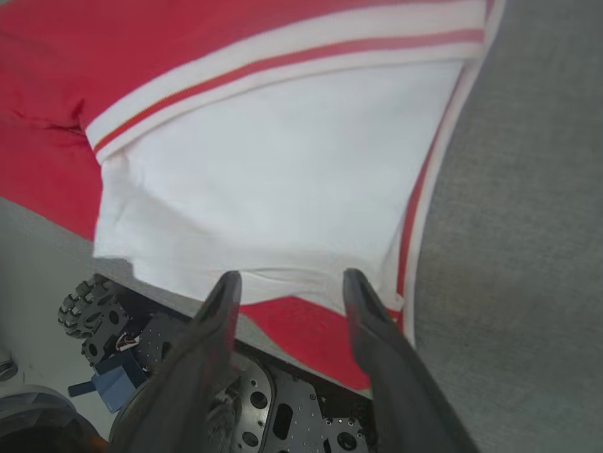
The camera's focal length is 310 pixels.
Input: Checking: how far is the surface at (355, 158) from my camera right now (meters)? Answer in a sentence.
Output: The distance between the lens and the surface at (355, 158) is 0.123 m.
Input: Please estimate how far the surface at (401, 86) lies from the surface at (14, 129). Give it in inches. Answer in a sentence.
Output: From the surface at (401, 86) to the surface at (14, 129) it is 9.8 in.
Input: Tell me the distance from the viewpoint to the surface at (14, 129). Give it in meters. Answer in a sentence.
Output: The surface at (14, 129) lies at roughly 0.202 m from the camera.
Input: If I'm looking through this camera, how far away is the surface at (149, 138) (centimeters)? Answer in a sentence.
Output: From the viewpoint of this photo, the surface at (149, 138) is 16.1 cm away.
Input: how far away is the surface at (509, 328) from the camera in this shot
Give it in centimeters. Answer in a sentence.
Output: Looking through the camera, the surface at (509, 328) is about 11.3 cm away.
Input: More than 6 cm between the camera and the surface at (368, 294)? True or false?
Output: true
